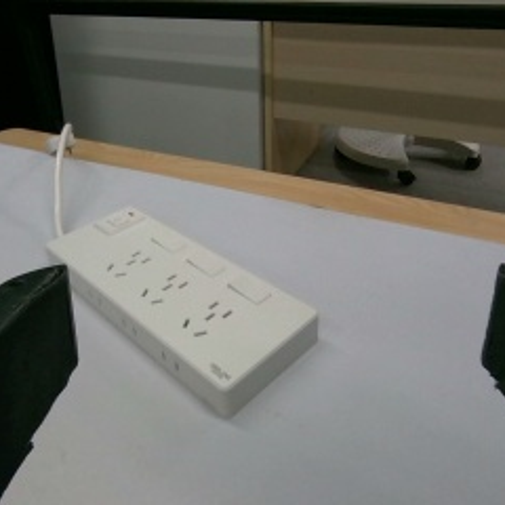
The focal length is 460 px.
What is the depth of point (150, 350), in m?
0.295
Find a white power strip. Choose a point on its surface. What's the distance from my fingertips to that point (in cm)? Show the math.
Where the fingertips would meet: pixel (274, 287), depth ≈ 11.2 cm
White power strip: pixel (221, 329), depth ≈ 28.2 cm
Ahead = object depth − fingertip depth = 28.2 − 11.2 = 17.0 cm
Right of the fingertips ≈ -1.9 cm
Down from the fingertips ≈ 3.8 cm
Distance = √(ahead² + right² + down²) = √(17.0² + (-1.9)² + 3.8²) = 17.5 cm
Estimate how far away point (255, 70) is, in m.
1.460
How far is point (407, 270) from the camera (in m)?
0.363
